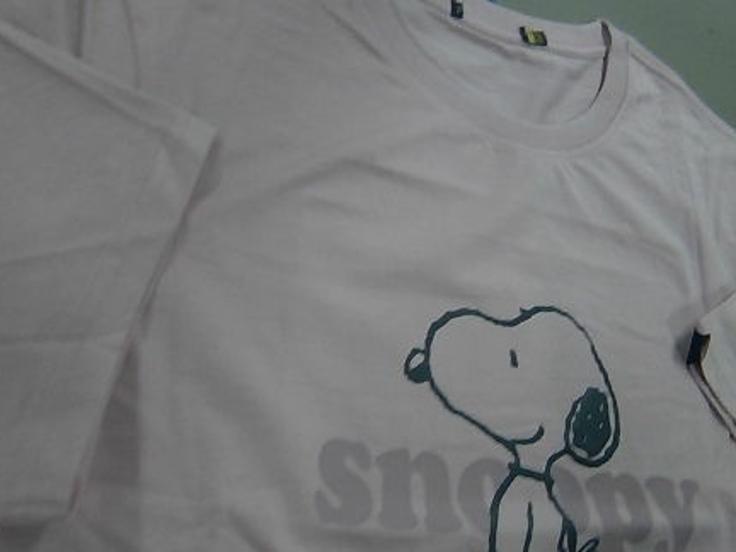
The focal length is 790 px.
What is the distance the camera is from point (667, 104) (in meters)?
0.498

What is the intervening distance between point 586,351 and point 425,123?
0.142 meters

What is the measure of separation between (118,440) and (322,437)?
0.081 m

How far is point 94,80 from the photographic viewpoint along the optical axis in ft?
1.063

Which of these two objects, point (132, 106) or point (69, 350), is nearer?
point (69, 350)

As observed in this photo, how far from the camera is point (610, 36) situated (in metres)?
0.491

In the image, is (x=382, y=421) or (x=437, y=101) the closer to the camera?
(x=382, y=421)

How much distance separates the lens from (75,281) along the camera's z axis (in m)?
0.294

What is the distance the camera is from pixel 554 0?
0.479 meters

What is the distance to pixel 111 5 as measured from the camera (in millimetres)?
339

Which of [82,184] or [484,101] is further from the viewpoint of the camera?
[484,101]

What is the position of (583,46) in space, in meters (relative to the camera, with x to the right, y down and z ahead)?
(0.129, -0.137, 0.477)

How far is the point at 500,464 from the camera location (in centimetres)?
35.9

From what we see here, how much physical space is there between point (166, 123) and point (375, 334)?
5.01 inches

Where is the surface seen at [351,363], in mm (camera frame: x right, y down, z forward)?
(-7, 38, 340)

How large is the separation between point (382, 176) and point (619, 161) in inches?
6.39

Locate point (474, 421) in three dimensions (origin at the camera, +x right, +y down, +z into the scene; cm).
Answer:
(4.8, 6.6, 36.0)

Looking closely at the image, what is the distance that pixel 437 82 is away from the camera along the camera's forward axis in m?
0.413

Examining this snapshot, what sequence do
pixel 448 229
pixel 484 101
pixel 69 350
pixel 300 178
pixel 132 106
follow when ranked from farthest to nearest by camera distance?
pixel 484 101 > pixel 448 229 > pixel 300 178 > pixel 132 106 > pixel 69 350

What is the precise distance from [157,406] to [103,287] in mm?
49

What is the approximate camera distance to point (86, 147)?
31.3 centimetres

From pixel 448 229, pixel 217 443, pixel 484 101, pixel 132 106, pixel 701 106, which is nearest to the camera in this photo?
pixel 217 443

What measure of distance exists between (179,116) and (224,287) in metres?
0.076
